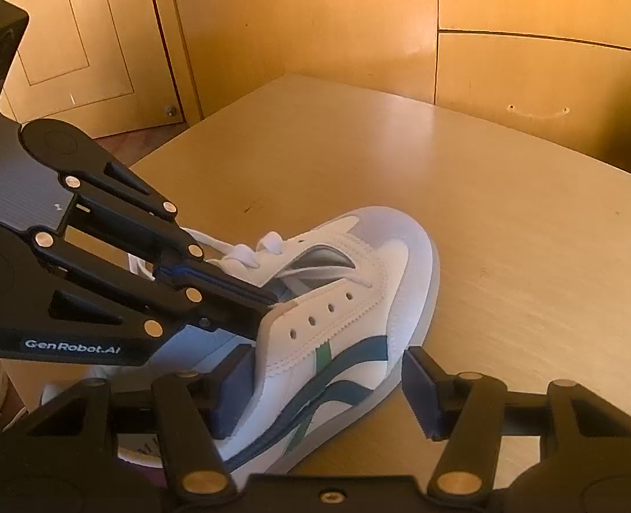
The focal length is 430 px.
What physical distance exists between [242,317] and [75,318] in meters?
0.07

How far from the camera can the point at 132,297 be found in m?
0.14

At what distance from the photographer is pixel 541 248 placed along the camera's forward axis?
0.33m

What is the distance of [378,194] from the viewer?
0.40m

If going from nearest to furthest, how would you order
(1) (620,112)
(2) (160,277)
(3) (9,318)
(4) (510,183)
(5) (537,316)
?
(3) (9,318) → (2) (160,277) → (5) (537,316) → (4) (510,183) → (1) (620,112)

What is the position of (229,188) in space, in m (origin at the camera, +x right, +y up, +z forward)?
(-0.088, 0.070, 0.432)

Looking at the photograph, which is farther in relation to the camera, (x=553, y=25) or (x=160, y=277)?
(x=553, y=25)

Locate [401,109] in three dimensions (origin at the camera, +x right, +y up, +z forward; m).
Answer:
(0.106, 0.186, 0.515)

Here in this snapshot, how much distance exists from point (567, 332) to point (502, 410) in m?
0.24

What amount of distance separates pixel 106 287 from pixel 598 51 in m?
0.72

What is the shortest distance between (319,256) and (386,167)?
0.806 feet

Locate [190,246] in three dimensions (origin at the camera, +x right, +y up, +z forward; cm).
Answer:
(-5.5, 0.5, 18.4)

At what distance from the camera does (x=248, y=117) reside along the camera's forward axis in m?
0.55

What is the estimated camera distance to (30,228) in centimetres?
12.5

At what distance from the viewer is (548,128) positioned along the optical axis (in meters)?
0.62

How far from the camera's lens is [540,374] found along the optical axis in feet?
0.82

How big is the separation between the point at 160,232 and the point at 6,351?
8.9 cm

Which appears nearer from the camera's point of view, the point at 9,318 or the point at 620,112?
the point at 9,318

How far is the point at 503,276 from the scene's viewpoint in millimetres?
313

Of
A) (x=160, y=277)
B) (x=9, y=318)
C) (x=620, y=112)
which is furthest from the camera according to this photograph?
(x=620, y=112)

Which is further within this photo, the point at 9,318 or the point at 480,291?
the point at 480,291

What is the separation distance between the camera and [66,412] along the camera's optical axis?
0.248ft

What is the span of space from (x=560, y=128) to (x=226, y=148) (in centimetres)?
53.6
